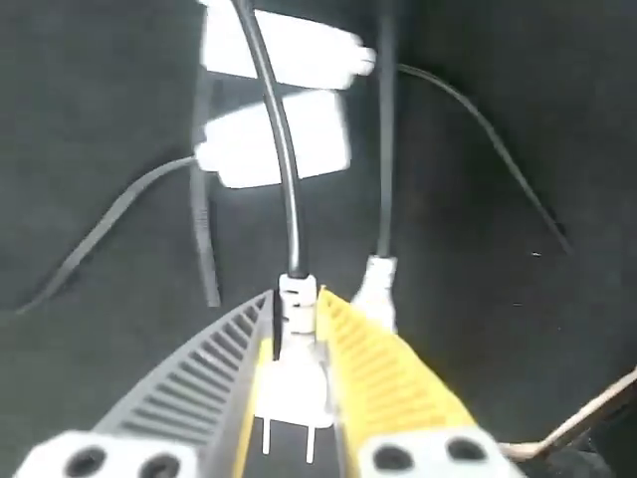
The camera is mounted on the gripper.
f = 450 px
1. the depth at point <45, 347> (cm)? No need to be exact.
about 24 cm
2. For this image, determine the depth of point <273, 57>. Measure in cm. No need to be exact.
about 15 cm
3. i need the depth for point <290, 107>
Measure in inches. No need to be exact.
about 7 in
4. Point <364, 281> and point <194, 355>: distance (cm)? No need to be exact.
about 13 cm
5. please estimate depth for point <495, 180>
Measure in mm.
about 195 mm
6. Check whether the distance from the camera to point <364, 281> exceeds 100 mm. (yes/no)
yes
